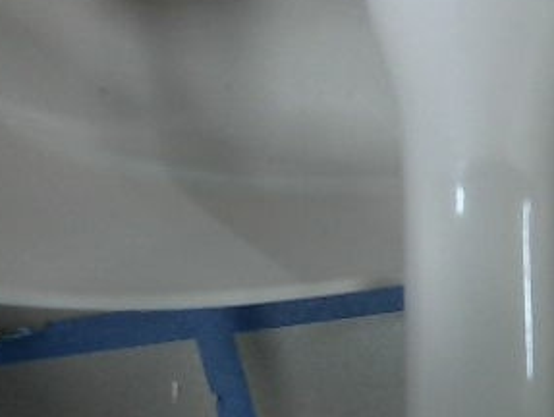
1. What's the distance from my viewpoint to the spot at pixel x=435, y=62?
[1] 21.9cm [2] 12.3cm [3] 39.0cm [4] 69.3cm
[2]
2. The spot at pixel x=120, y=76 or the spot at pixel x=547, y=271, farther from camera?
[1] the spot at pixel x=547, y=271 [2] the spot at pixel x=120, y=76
[2]
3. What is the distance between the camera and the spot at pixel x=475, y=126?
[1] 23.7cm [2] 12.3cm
[2]
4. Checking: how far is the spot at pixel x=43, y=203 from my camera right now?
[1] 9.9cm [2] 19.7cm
[2]
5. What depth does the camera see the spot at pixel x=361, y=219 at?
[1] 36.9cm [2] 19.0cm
[2]
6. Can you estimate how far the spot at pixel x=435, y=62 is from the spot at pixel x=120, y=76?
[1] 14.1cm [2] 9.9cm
[2]
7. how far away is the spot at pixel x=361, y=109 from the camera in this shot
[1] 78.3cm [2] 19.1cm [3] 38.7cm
[2]
